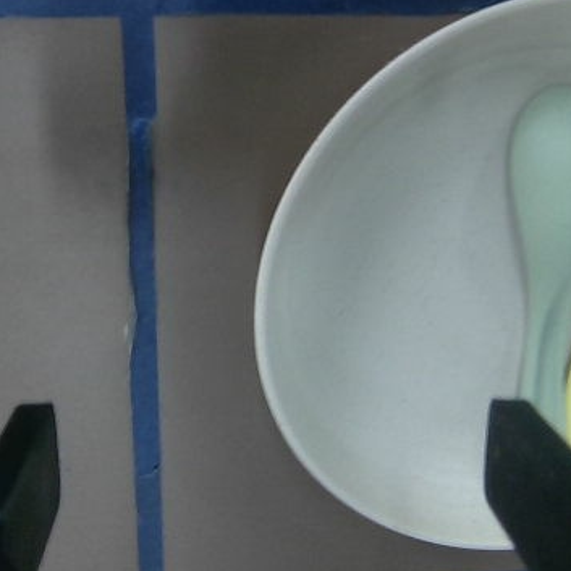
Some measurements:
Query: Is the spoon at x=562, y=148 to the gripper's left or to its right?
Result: Right.
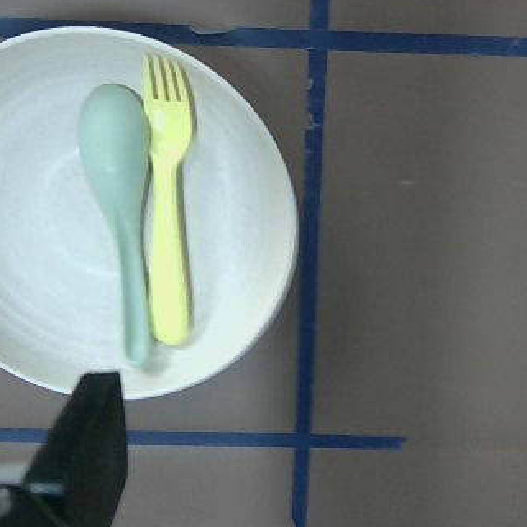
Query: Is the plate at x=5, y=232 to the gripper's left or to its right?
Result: Left.
